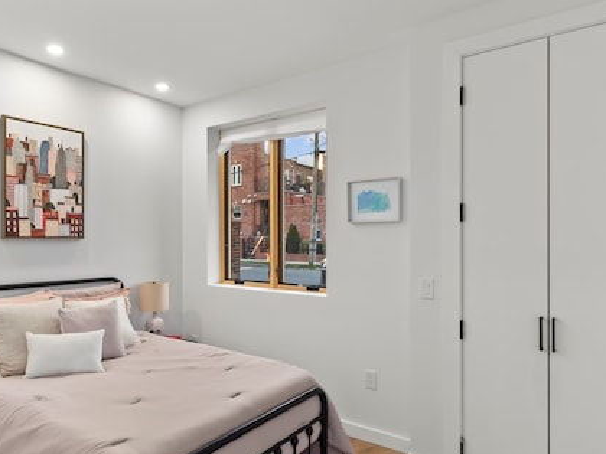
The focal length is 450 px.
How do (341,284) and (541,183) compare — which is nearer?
(541,183)

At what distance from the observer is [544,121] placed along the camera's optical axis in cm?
251

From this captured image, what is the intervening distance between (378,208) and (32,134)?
8.10 feet

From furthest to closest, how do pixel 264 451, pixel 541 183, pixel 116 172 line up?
pixel 116 172
pixel 541 183
pixel 264 451

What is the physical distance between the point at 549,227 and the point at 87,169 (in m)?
3.14

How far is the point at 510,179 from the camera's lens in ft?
8.48

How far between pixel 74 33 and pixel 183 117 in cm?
163

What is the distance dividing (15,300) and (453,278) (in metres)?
2.70

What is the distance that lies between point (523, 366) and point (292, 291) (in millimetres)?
1782

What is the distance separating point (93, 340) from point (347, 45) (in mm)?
2508

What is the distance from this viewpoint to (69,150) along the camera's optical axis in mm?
3256

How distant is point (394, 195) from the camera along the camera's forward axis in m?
3.08

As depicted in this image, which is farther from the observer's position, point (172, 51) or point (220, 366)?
point (172, 51)

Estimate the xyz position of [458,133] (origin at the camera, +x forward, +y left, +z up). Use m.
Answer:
(2.73, -0.88, 0.53)

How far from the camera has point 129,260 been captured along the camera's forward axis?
12.3ft

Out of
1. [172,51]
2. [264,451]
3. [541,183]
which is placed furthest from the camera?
[172,51]

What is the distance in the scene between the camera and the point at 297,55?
3288 mm

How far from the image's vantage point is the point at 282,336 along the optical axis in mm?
3656

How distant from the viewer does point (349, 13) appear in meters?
2.73

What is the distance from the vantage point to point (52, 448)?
5.28 feet

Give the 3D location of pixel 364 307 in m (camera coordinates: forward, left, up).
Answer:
(3.23, -0.42, -0.58)

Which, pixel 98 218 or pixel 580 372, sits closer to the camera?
pixel 580 372

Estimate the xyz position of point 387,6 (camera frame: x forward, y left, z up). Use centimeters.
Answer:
(266, -46, 124)
